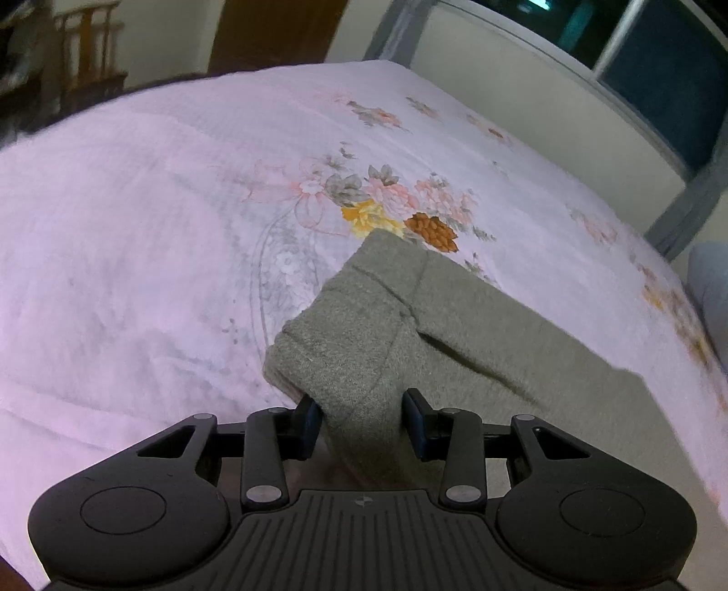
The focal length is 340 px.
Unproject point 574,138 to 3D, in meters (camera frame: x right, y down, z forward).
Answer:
(0.978, -0.821, 1.201)

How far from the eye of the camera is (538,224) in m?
0.454

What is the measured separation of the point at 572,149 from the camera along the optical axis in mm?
1235

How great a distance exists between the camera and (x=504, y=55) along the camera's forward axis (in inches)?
43.08

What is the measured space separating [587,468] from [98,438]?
0.181 meters

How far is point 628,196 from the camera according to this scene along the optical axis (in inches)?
48.68

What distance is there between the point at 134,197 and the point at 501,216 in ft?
1.370

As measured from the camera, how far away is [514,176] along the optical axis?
57.8 cm

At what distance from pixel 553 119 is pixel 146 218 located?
1648 millimetres

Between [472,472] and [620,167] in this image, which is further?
[620,167]

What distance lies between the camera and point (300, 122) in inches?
14.92

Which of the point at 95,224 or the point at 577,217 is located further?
the point at 577,217

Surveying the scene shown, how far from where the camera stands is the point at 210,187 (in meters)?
0.244

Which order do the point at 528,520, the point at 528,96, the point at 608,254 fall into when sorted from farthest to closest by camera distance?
the point at 528,96 → the point at 608,254 → the point at 528,520

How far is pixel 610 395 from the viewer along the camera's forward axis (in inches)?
9.15

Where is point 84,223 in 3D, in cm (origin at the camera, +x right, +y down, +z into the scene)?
(-19.7, -6.5, 17.3)

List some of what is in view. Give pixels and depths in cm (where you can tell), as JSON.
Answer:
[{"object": "window", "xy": [659, 68]}, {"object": "wooden rack", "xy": [91, 49]}, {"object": "pink flowered bedsheet", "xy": [136, 227], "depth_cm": 19.2}]

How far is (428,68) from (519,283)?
1.459m
